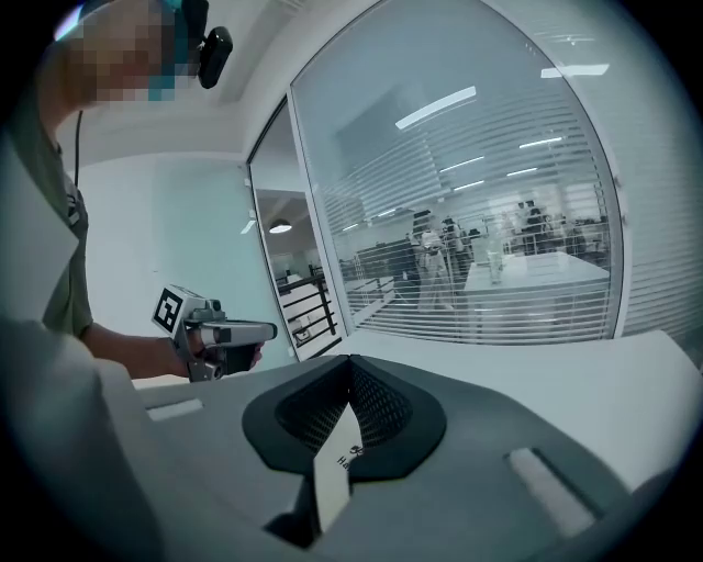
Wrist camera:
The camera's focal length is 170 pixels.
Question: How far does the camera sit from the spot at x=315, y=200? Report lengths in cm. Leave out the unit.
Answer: 74.0

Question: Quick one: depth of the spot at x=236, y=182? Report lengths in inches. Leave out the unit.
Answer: 48.5

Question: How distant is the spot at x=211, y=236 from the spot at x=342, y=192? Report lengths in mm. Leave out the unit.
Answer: 1200

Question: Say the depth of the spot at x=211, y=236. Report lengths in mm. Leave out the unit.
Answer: 1106

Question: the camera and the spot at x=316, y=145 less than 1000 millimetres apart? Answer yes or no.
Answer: Yes.

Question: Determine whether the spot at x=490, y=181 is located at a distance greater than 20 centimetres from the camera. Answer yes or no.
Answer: Yes.

